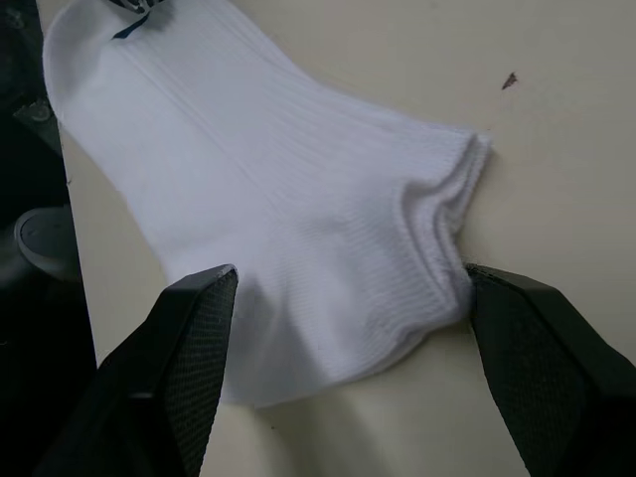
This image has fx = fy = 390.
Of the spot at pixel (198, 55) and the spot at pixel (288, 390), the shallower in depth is the spot at pixel (288, 390).
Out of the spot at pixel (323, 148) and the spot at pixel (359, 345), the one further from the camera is the spot at pixel (323, 148).
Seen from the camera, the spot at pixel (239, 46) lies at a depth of 16 centimeters.
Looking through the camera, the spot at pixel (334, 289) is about 10 centimeters away.
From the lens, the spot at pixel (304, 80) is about 14 centimeters away.
